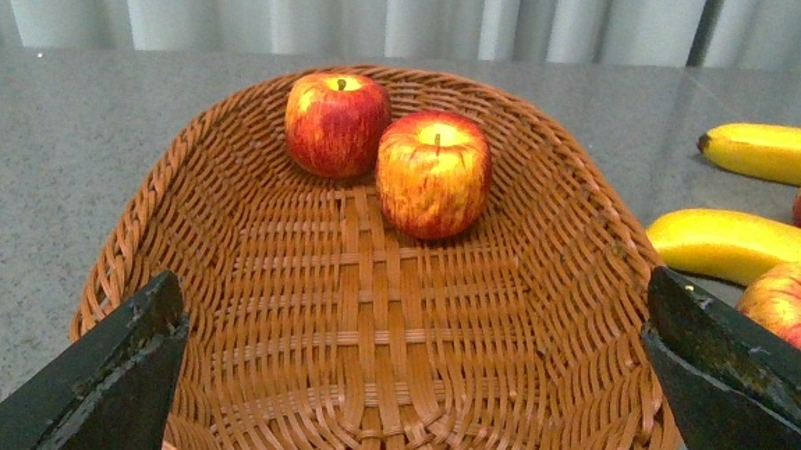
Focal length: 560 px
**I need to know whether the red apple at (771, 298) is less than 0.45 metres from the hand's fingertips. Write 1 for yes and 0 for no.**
1

